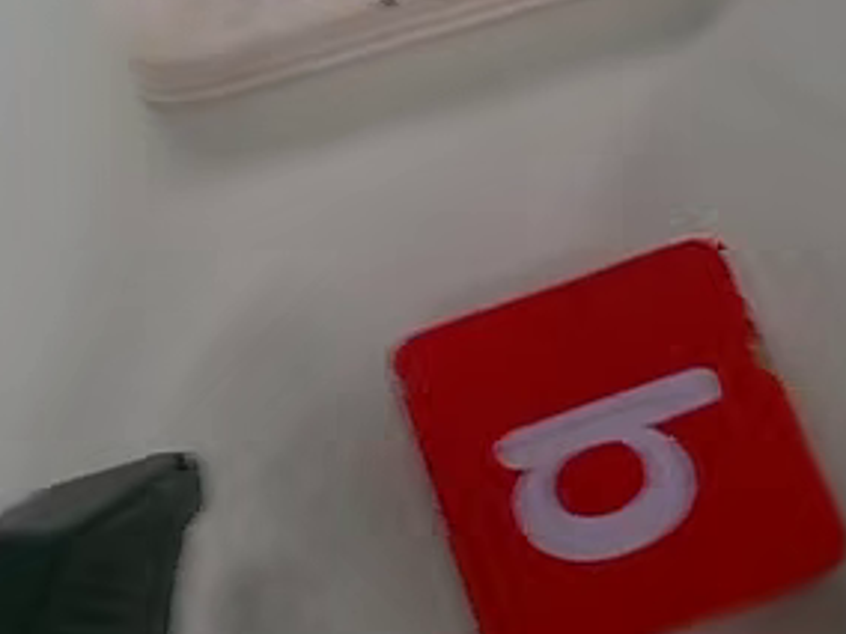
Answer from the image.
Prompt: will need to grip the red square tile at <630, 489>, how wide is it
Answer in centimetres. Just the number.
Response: 3.2

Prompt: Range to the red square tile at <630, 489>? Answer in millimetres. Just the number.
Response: 103

